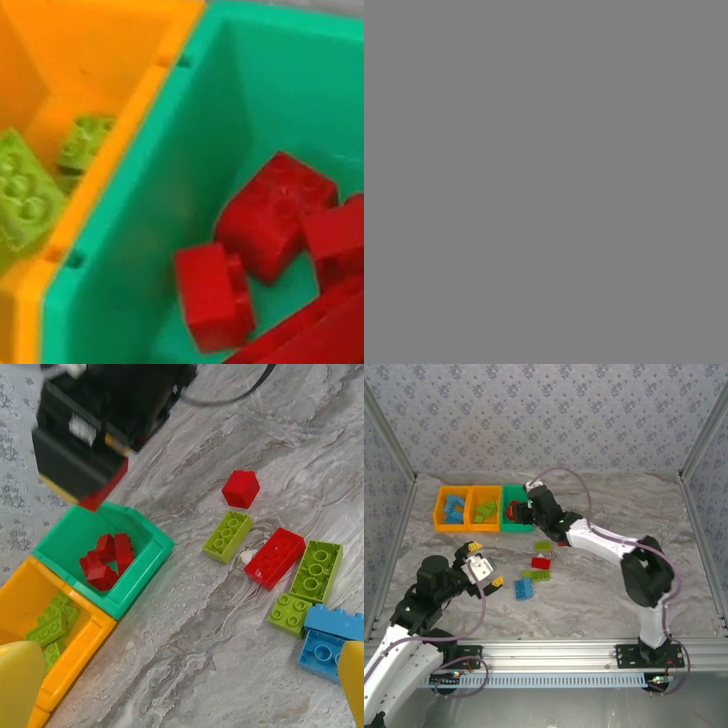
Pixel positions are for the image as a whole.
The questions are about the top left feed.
nearer the camera? the green bin @ [125, 244] or the surface at [247, 205]
=> the green bin @ [125, 244]
nearer the camera? the surface at [106, 70] or the surface at [145, 196]
=> the surface at [145, 196]
nearer the camera? the surface at [246, 126] or the surface at [310, 352]
=> the surface at [310, 352]
nearer the camera? the surface at [29, 280] or the surface at [337, 85]
=> the surface at [29, 280]
